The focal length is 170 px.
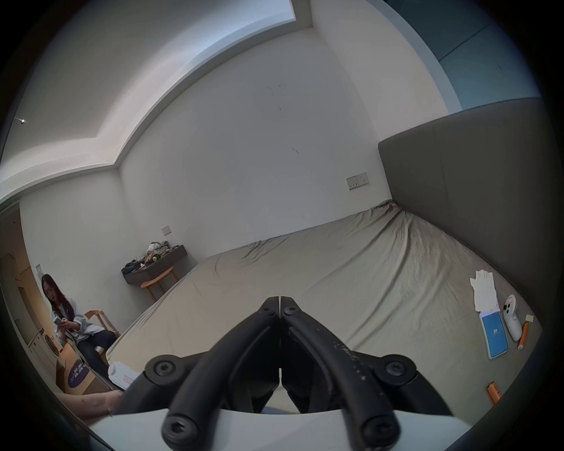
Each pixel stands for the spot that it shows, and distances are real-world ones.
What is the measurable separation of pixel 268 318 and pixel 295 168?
1.324m

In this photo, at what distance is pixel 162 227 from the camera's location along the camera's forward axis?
5.978ft

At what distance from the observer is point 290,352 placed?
75 millimetres

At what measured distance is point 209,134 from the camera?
1332 mm

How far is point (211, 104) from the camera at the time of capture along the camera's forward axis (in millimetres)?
1228

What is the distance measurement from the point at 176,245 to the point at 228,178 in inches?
46.13

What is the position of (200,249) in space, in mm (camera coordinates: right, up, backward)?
(-947, -273, -1778)

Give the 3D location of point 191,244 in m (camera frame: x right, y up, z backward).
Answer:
(-1.071, -0.216, -1.784)

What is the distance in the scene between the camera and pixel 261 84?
109.8 cm

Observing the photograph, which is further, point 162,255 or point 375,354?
point 162,255

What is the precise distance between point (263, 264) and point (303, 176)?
2.474 ft

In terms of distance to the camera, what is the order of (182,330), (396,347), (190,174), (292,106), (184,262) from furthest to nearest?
(184,262)
(190,174)
(292,106)
(182,330)
(396,347)

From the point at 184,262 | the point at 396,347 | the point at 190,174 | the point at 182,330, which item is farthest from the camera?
the point at 184,262

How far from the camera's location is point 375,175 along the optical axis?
3.845 feet

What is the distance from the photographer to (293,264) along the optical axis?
0.924 m

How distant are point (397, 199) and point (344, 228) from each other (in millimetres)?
486

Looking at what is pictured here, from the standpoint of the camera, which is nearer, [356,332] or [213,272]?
[356,332]

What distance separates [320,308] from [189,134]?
1.839 m

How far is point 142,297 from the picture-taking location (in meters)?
1.705

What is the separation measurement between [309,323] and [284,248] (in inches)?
44.29

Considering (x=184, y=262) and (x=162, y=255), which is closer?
(x=162, y=255)

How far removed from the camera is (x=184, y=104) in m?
1.264

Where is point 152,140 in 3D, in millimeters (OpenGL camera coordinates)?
(-1582, 1044, -1460)
